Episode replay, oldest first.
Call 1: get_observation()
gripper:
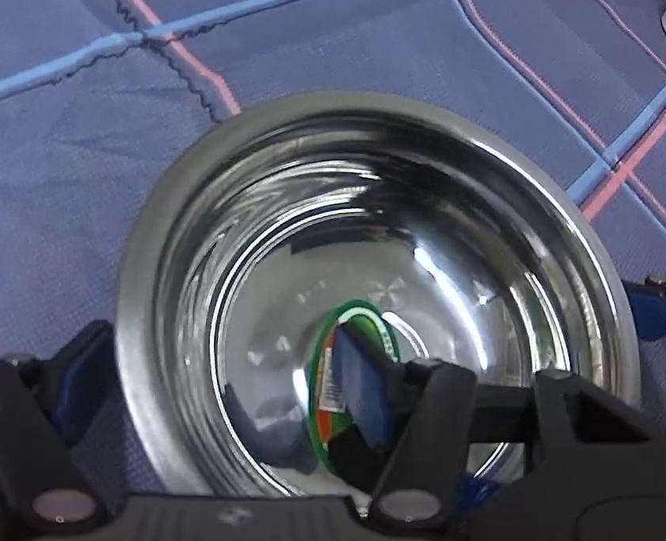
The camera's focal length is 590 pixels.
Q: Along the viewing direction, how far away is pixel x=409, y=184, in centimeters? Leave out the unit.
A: 17.3
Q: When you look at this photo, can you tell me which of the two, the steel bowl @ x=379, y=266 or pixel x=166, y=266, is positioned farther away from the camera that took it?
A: steel bowl @ x=379, y=266
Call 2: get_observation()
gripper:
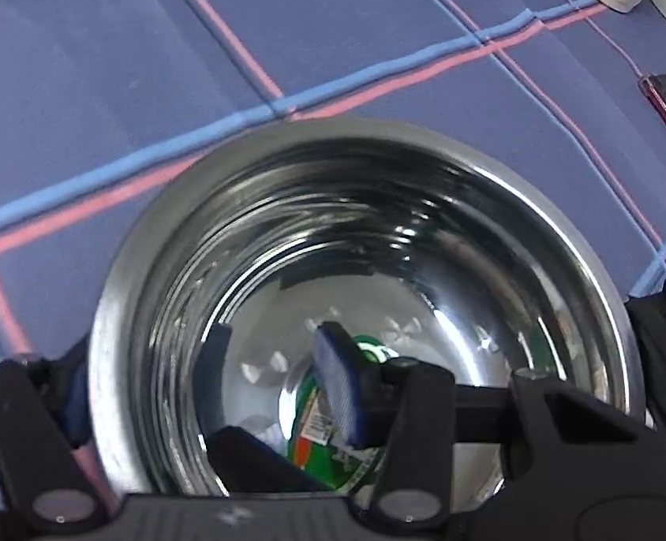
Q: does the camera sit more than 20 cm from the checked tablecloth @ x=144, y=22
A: yes
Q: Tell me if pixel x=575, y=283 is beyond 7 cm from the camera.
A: yes
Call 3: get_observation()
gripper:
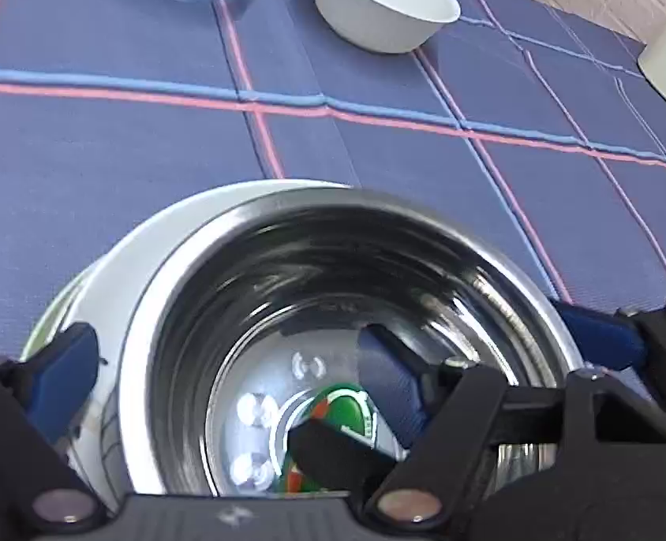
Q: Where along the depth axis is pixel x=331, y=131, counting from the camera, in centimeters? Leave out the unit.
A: 31.8
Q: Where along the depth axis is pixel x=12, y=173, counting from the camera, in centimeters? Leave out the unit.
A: 21.4
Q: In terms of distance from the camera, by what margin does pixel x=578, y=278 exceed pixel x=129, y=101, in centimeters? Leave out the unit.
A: 7.0
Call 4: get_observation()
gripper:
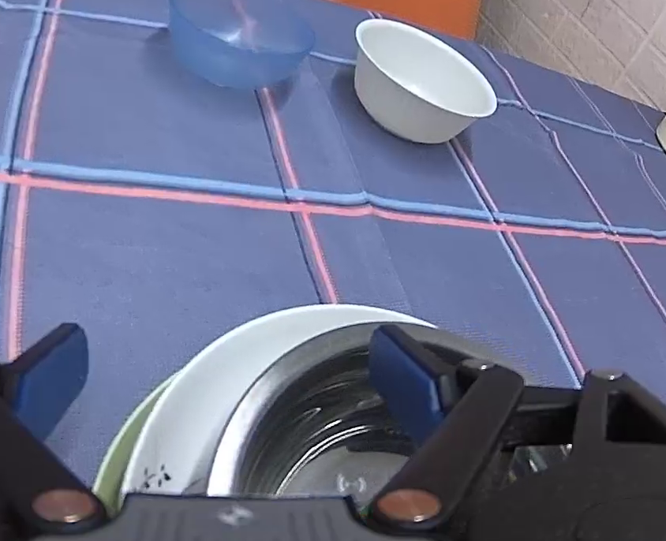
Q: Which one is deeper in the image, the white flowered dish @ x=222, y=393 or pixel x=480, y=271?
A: pixel x=480, y=271
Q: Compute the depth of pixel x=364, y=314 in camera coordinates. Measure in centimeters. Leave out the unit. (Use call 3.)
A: 19.5
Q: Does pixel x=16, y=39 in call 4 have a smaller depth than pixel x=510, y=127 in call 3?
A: yes
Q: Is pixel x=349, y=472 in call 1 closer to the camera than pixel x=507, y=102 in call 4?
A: yes
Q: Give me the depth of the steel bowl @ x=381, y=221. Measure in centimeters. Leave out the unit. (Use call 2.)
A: 17.7
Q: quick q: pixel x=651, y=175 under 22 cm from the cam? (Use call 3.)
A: no
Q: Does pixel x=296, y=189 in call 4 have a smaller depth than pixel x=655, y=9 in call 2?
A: yes
